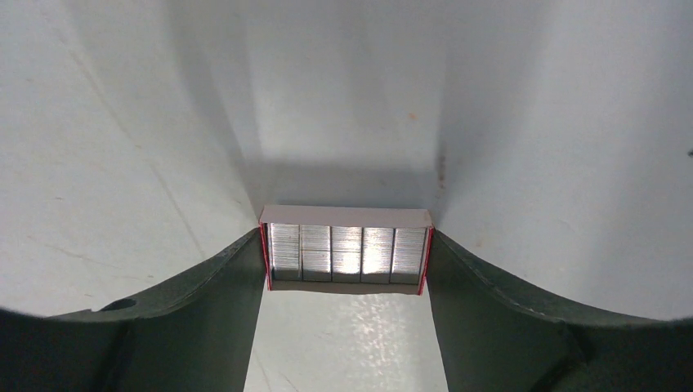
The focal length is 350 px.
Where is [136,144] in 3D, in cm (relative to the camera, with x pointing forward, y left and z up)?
(13.8, 8.5, 2.0)

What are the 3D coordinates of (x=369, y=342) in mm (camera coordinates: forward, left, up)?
(192, -11, -80)

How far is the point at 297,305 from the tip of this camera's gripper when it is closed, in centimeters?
5.5

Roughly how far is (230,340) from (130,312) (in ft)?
0.132

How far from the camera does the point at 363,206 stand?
0.147 m

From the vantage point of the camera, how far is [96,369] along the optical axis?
51 millimetres

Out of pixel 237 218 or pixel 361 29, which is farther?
pixel 237 218

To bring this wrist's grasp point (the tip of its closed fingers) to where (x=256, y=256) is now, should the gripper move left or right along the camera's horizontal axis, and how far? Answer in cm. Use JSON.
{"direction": "left", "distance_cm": 3.2}

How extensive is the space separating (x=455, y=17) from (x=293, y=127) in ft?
0.216

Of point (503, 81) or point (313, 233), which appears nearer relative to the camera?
point (503, 81)

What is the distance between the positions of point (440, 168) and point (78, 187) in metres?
0.153

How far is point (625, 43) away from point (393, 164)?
0.084 m

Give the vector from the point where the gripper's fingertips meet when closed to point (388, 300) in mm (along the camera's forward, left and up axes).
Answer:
(25, -21, -35)

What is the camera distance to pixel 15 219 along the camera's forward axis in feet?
0.529

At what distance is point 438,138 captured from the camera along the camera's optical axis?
0.131m

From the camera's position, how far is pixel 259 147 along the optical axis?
0.447 feet

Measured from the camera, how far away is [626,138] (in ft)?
0.415

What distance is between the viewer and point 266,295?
17.8 cm

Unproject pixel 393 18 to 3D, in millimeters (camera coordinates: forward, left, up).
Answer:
(111, -14, 56)

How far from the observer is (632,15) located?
0.351 ft

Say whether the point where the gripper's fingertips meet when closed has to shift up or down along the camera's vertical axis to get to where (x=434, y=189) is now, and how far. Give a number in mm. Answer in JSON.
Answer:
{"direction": "up", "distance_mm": 19}

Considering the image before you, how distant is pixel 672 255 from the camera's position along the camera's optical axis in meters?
0.152

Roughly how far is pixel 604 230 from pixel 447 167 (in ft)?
0.246

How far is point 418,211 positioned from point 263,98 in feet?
0.245
